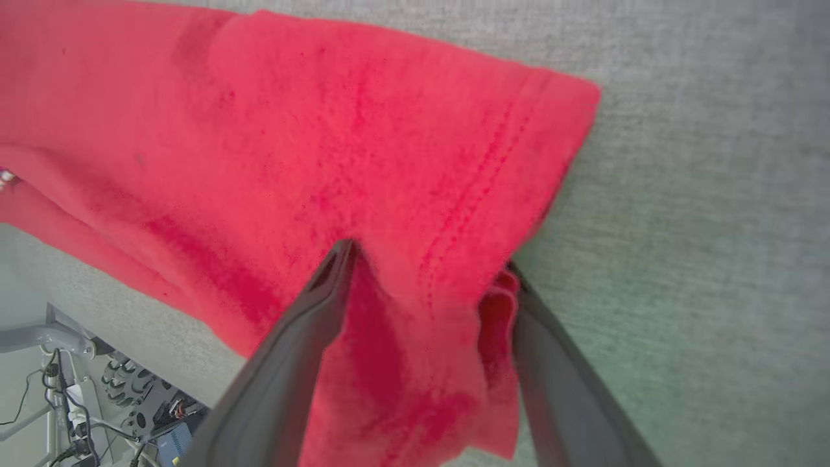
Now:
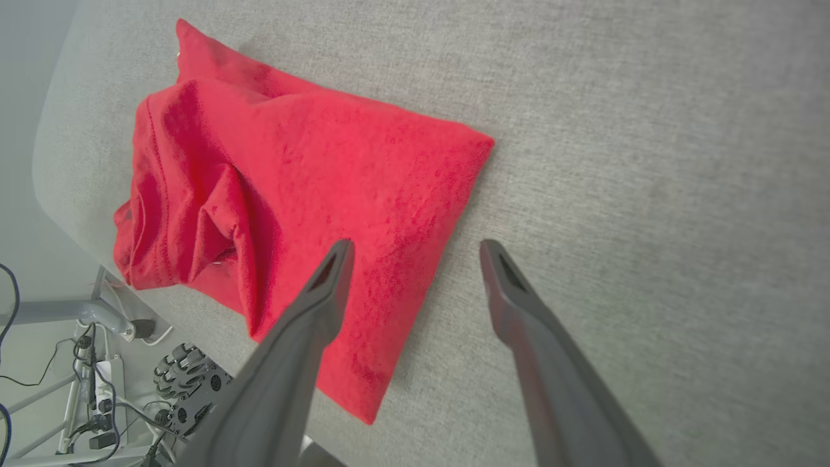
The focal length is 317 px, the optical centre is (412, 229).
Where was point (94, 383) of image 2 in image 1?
[67, 409]
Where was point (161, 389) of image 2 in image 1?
[112, 397]
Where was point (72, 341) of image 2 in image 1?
[41, 371]
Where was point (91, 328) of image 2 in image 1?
[56, 355]
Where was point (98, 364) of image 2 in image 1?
[68, 389]
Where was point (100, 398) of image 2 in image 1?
[75, 423]
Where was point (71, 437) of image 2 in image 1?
[54, 466]
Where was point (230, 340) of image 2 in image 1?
[98, 309]
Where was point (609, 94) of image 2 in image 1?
out of view
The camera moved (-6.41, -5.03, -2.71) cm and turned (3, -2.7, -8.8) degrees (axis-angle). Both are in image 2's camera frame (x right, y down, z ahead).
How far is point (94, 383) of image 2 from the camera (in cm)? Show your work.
In image 1: (67, 409)
Lens distortion: too large to triangulate
Depth by eye ≈ 83.9 cm
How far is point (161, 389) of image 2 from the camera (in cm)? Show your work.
In image 1: (112, 397)
Lens distortion: too large to triangulate
Depth by eye ≈ 49.9 cm
